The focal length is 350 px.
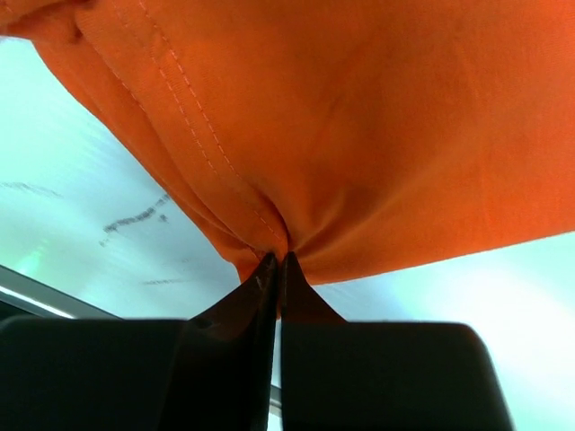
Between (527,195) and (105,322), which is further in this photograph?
(527,195)

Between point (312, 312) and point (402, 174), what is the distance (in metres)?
0.055

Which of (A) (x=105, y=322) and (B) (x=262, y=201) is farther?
(B) (x=262, y=201)

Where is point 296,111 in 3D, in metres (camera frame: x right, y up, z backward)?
(0.000, 0.031, -0.107)

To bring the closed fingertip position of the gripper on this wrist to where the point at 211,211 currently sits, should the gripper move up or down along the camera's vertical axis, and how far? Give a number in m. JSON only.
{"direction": "up", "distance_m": 0.020}

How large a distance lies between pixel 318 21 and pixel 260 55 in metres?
0.018

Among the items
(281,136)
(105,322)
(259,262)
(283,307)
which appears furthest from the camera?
(259,262)

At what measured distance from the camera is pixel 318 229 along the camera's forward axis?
0.124m

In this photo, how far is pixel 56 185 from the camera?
0.128 meters

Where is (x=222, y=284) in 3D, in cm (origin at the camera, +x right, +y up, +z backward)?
(-3.2, -3.1, -15.5)

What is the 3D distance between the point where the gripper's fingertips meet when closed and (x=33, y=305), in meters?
0.121

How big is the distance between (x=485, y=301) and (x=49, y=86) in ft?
0.604

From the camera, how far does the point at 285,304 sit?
89 mm

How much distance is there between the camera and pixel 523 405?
8.02 inches

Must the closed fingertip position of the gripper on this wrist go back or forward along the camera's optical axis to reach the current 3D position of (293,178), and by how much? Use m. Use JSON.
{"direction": "back", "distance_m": 0.034}

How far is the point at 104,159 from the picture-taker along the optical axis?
12.1cm

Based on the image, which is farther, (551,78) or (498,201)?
(498,201)

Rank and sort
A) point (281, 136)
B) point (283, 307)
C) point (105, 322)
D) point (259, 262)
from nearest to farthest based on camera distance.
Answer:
point (105, 322) → point (283, 307) → point (281, 136) → point (259, 262)

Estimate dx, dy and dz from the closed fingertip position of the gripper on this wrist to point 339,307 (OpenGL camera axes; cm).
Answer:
(2.6, -2.4, -1.0)

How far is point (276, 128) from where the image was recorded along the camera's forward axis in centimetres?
10.9

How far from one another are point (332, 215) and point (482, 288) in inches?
3.14

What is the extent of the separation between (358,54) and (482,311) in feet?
0.417

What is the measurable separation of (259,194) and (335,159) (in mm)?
28

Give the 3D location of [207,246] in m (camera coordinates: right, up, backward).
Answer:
(-0.036, -0.014, -0.143)

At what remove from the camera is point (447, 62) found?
97mm

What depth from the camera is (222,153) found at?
0.370ft

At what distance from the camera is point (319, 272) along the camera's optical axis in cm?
14.0
